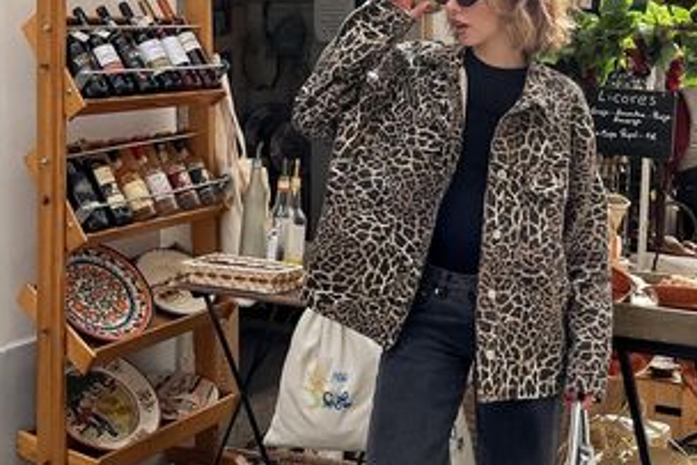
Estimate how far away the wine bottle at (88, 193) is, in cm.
415.6
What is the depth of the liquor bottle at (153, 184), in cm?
442.6
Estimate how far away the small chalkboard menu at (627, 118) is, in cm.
407.4
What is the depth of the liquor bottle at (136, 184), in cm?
433.4
